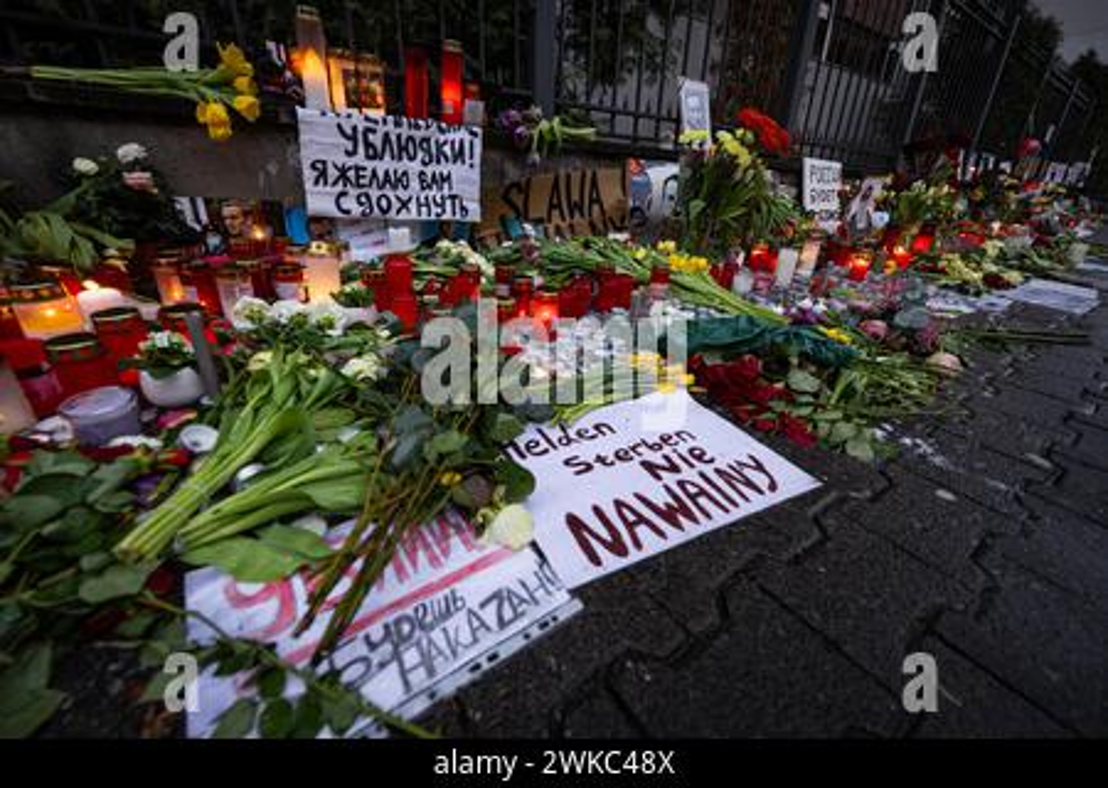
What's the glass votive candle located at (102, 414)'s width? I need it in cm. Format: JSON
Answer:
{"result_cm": 6.8}
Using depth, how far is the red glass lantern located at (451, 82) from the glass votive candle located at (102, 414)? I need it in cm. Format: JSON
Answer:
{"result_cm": 88.6}
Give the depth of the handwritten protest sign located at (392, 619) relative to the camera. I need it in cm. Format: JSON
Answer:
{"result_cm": 42.6}
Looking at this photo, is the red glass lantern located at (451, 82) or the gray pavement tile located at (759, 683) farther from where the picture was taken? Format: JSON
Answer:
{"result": "red glass lantern"}
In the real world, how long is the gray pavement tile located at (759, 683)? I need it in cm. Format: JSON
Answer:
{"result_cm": 20.9}
